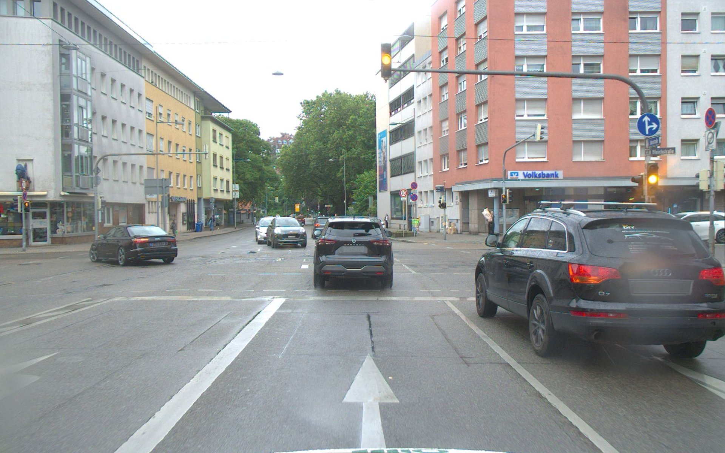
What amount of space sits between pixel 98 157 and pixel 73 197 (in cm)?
500

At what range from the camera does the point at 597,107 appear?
137ft

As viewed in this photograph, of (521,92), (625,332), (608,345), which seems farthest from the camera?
(521,92)

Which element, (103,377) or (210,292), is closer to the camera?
(103,377)

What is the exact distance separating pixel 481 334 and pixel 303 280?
790 centimetres

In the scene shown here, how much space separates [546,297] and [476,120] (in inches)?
1504

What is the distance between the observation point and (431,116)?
54.6 meters

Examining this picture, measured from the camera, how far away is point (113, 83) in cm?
4682

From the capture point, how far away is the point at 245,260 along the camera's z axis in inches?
916

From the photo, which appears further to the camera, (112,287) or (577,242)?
(112,287)

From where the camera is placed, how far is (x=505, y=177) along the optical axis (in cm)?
4161

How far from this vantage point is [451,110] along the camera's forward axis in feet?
160

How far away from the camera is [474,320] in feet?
32.1

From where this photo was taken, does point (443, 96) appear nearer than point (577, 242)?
No

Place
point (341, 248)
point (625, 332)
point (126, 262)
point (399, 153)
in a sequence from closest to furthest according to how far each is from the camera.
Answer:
point (625, 332) < point (341, 248) < point (126, 262) < point (399, 153)

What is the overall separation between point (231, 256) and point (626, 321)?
21595mm

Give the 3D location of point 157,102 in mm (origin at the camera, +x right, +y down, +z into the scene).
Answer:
(-19751, -10716, 57103)

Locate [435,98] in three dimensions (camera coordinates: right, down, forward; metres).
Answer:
(5.78, -10.19, 52.37)

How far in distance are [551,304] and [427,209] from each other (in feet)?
163

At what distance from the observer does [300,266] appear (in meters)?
20.3

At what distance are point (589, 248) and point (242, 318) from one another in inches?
215

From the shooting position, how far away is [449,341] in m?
7.97

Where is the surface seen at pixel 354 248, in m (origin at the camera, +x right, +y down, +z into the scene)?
(-0.31, 0.52, 12.98)
